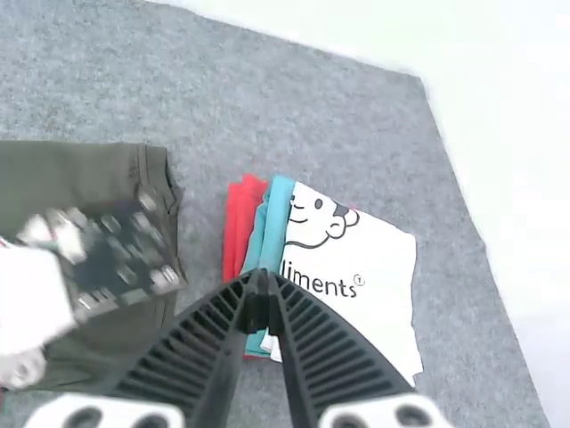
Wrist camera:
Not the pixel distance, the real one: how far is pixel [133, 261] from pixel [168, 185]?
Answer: Approx. 10.1 inches.
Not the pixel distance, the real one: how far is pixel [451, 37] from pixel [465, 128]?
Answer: Approx. 5.7 inches.
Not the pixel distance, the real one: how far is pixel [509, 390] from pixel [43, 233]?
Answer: Approx. 19.4 inches.
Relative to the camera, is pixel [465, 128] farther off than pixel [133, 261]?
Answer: Yes.
